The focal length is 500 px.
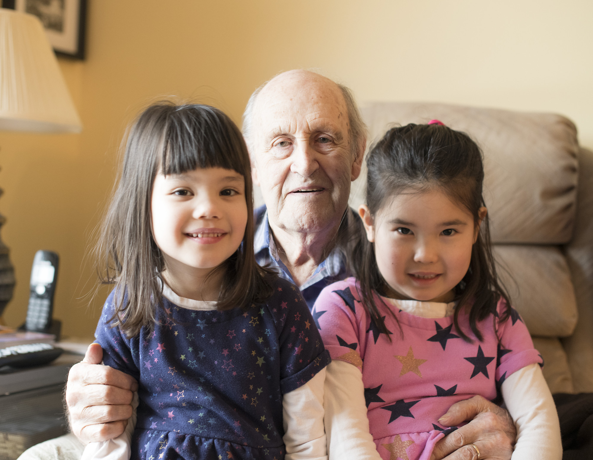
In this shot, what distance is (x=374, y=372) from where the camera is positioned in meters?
0.95

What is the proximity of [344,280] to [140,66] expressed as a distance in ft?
5.61

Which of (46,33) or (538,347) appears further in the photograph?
(46,33)

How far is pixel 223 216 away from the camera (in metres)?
0.75

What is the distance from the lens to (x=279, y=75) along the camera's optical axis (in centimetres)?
120

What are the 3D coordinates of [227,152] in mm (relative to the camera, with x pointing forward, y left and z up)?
(769, 105, 118)

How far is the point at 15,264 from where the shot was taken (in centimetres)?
225

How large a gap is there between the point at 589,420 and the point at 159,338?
86 cm

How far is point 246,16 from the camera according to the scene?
82.5 inches

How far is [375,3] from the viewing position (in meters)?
1.89

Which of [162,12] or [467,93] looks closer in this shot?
[467,93]

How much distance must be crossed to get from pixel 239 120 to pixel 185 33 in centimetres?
45

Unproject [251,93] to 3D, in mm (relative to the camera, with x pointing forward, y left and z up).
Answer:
(2127, 190, 576)

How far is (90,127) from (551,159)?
202 cm

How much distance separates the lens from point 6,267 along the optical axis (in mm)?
1800

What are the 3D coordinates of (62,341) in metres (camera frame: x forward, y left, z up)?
(1.72, 0.80, -0.38)

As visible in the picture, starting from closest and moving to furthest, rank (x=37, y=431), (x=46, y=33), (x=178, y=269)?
1. (x=178, y=269)
2. (x=37, y=431)
3. (x=46, y=33)

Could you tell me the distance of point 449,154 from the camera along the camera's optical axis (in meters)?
1.00

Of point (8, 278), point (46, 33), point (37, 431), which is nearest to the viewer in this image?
point (37, 431)

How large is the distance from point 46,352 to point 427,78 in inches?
60.2

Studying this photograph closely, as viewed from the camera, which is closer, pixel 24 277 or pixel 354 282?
pixel 354 282

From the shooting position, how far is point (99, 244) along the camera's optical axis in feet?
2.86

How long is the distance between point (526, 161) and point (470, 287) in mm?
549
